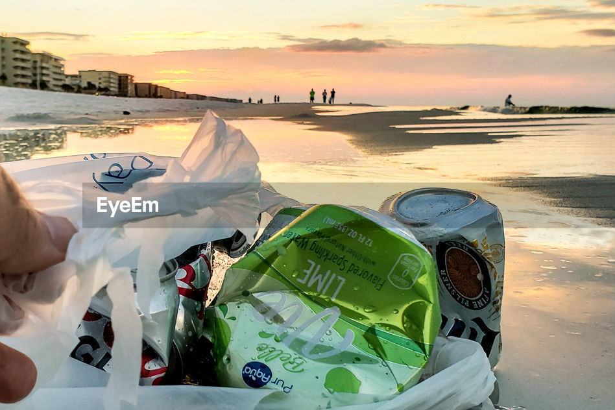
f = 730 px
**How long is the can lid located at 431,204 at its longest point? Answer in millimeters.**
53mm

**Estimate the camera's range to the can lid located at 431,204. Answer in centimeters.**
43.5cm

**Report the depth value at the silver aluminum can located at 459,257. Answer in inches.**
15.9in

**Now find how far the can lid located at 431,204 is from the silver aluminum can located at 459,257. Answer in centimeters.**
4.3cm

